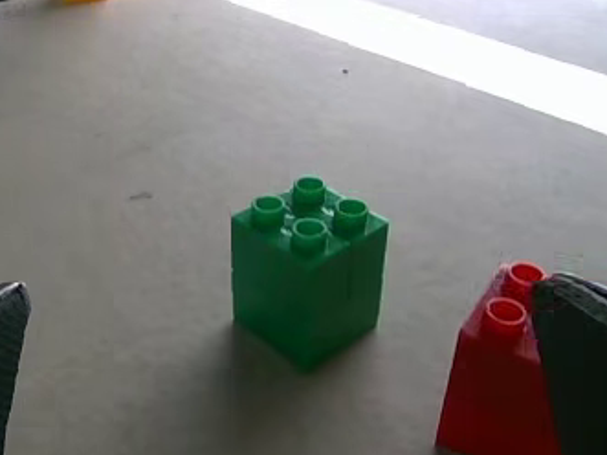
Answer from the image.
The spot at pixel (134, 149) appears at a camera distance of 30.0 centimetres.
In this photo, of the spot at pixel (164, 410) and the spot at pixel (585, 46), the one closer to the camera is the spot at pixel (164, 410).
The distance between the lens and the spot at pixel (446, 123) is 31.8 centimetres.
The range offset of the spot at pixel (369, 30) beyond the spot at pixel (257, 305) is 19.2 centimetres.
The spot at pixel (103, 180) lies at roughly 28.0 centimetres from the camera.
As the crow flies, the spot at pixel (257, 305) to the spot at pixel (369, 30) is 23.7 centimetres.
